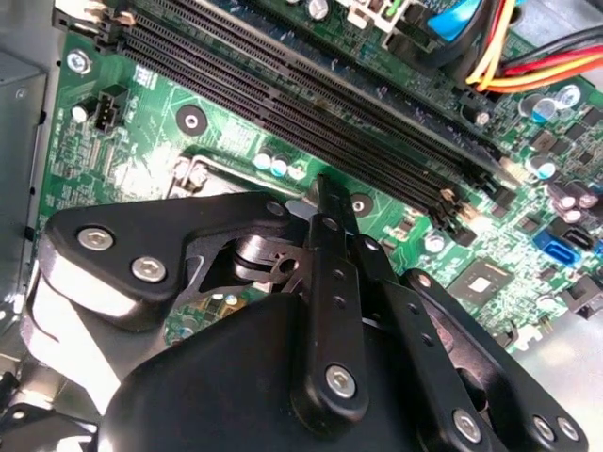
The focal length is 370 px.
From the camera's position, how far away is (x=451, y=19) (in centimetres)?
9.7

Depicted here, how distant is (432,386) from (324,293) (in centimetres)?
2.9

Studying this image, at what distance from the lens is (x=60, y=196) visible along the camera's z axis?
0.17m

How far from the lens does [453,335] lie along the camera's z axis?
107 millimetres

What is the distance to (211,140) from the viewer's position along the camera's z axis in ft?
0.49

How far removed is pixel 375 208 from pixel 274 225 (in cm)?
6.5

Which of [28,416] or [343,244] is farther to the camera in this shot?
[28,416]

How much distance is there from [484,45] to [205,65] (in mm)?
87

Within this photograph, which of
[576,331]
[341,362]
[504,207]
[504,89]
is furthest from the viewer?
[576,331]

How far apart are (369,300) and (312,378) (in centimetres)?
4.7

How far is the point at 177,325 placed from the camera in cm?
20.6

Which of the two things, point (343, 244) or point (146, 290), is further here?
point (343, 244)

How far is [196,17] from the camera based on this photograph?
0.390ft

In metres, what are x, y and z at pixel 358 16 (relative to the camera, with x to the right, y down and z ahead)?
(0.017, -0.059, 0.106)

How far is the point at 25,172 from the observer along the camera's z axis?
0.17 metres

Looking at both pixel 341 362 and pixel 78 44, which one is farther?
pixel 78 44

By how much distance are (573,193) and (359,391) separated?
12.6cm

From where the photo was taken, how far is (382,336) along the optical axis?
0.09 metres

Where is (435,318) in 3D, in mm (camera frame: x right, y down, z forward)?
(41, 29, 112)

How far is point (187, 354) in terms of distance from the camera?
0.213 ft

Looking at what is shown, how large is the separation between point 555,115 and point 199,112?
0.13 m

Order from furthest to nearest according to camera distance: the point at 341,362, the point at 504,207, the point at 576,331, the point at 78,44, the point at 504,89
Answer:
the point at 576,331 > the point at 504,207 > the point at 78,44 > the point at 504,89 > the point at 341,362

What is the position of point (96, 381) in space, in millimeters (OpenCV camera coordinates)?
(-38, 30, 69)
